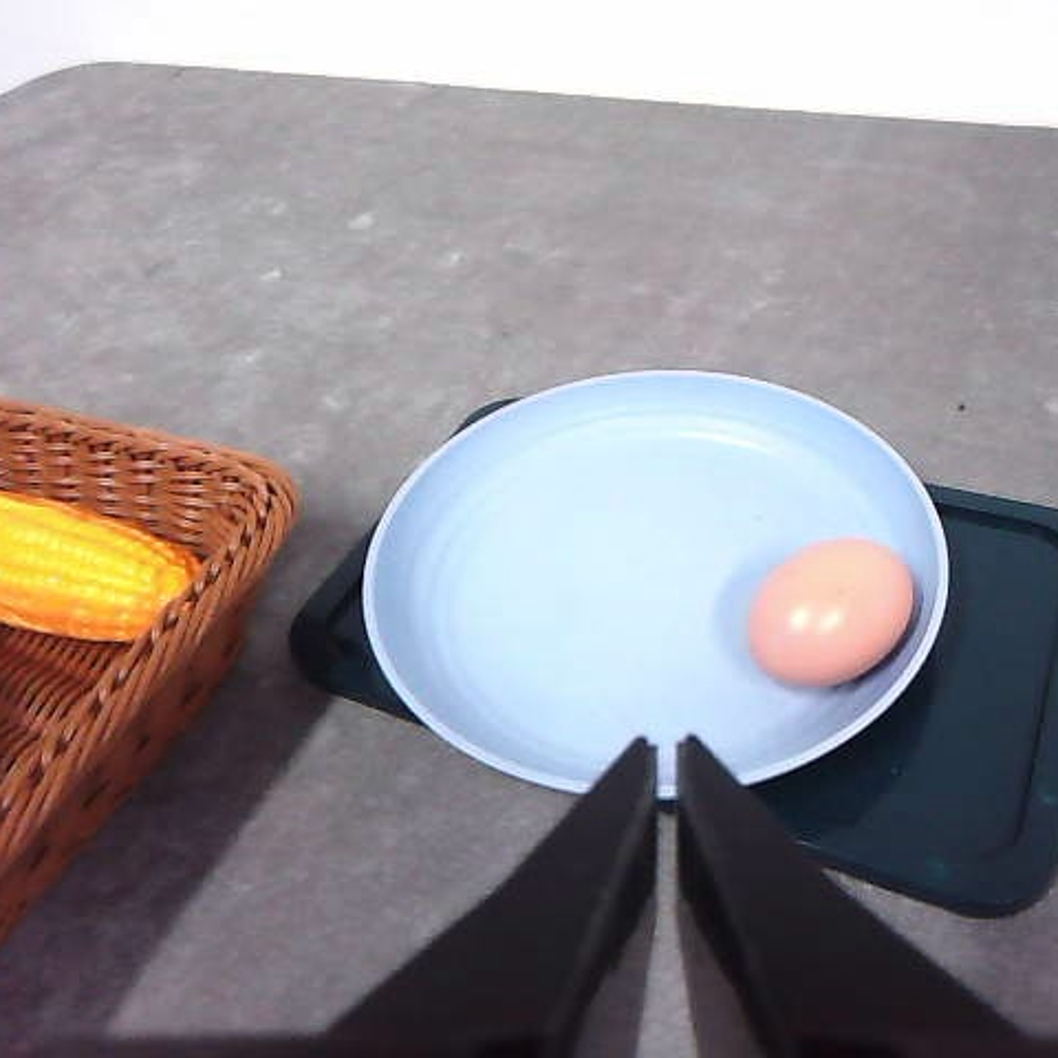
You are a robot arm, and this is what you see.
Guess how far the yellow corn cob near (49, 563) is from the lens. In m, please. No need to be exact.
It's 0.33 m away.
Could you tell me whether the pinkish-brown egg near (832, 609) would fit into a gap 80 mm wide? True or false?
true
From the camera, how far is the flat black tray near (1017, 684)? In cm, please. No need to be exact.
It's about 32 cm away.
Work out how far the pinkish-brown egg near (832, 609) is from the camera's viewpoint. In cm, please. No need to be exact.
It's 30 cm away.
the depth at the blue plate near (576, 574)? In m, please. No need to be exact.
That's 0.37 m.
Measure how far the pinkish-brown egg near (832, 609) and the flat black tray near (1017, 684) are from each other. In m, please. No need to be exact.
Approximately 0.07 m.
